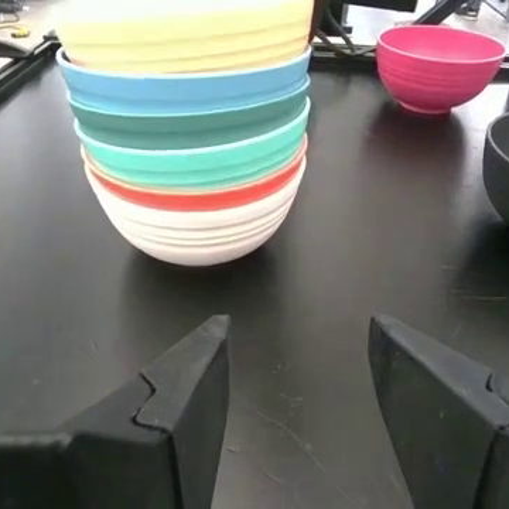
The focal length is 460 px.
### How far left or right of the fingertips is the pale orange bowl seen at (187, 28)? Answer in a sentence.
For the fingers to line up with the pale orange bowl seen at (187, 28), the hand should shift 1.7 in to the left.

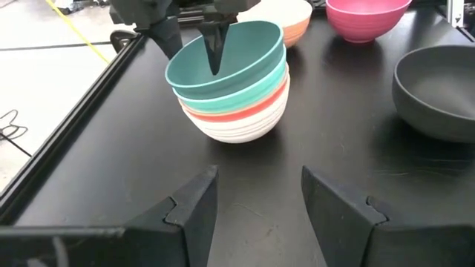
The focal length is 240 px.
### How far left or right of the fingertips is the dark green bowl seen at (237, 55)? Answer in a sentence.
For the fingers to line up with the dark green bowl seen at (237, 55), the hand should shift 0.5 in to the left.

